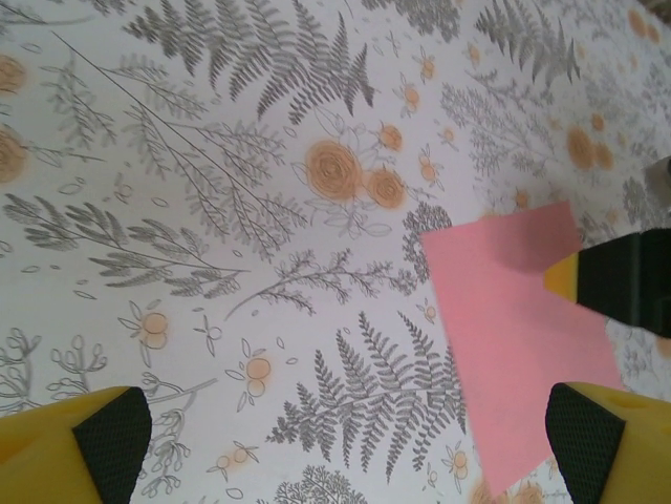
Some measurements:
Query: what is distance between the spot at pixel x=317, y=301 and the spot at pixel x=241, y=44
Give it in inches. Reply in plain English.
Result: A string stretched from the spot at pixel x=317, y=301 to the spot at pixel x=241, y=44 would measure 6.4 in.
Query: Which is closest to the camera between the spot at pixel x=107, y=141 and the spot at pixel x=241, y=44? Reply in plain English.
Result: Comparing the spot at pixel x=107, y=141 and the spot at pixel x=241, y=44, the smaller distance from the camera belongs to the spot at pixel x=107, y=141.
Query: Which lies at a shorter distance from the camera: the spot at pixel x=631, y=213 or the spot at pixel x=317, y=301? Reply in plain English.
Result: Between the spot at pixel x=631, y=213 and the spot at pixel x=317, y=301, the one closer to the camera is the spot at pixel x=317, y=301.
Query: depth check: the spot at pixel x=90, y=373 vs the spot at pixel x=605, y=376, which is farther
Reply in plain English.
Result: Given the spot at pixel x=90, y=373 and the spot at pixel x=605, y=376, the farther one from the lens is the spot at pixel x=605, y=376.
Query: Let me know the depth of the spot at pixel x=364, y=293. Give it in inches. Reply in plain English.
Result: Relative to the camera, the spot at pixel x=364, y=293 sits at a depth of 10.2 in.
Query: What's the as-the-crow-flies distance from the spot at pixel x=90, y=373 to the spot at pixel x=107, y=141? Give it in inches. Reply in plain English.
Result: Measured in 3D, the distance from the spot at pixel x=90, y=373 to the spot at pixel x=107, y=141 is 4.4 in.
